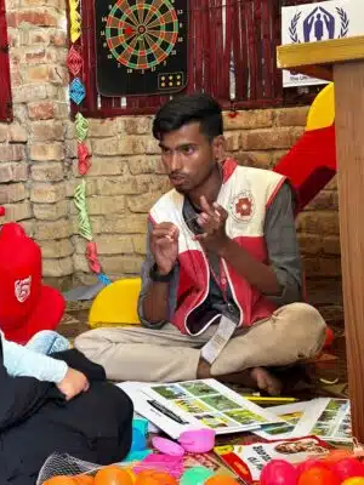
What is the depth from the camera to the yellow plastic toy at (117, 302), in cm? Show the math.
Edges: (87, 318), (139, 318)
True size across the line of sight: about 21.0 cm
Apparent size = 139 - 87 = 52 px
Focal length: about 760 px
Distance = focal length * true size / apparent size = 760 * 21.0 / 52 = 306.9 cm
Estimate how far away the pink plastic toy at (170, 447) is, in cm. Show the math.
Edges: (151, 442), (185, 451)
True size across the line of sight: about 9.1 cm
Apparent size = sqrt((185 - 151)^2 + (451 - 442)^2) = 35 px
Distance = focal length * true size / apparent size = 760 * 9.1 / 35 = 197.6 cm
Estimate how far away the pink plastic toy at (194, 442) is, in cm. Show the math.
Edges: (177, 441), (215, 439)
True size across the line of sight: about 9.5 cm
Apparent size = sqrt((215 - 177)^2 + (441 - 439)^2) = 38 px
Distance = focal length * true size / apparent size = 760 * 9.5 / 38 = 190.0 cm
